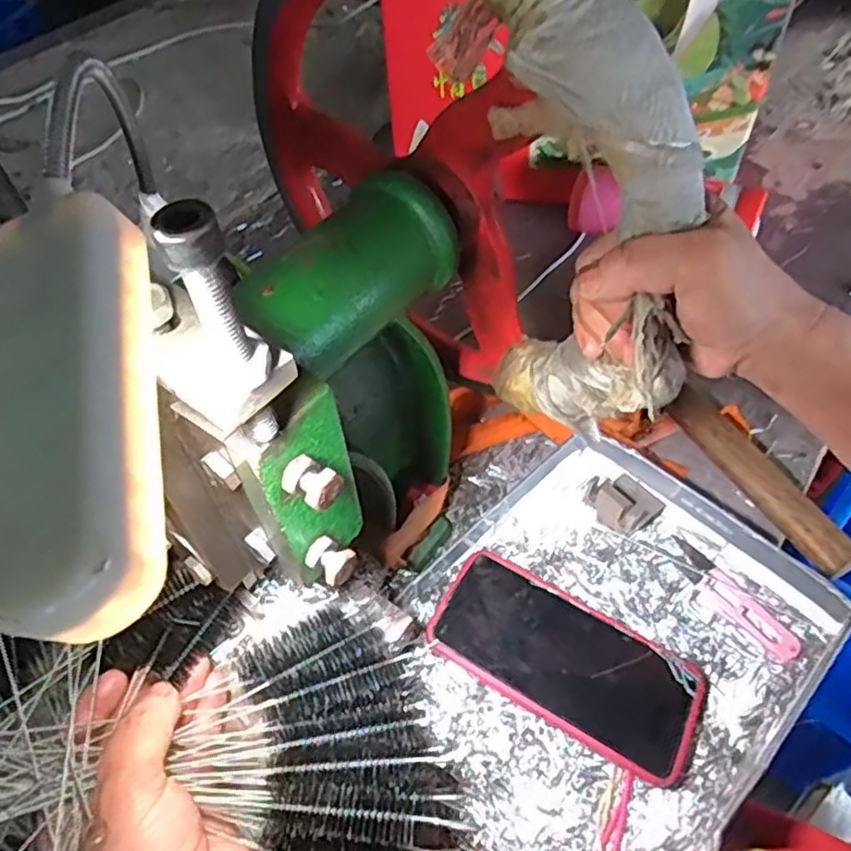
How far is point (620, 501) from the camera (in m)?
0.472
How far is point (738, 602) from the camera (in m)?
0.450
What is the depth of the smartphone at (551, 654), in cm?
41.2
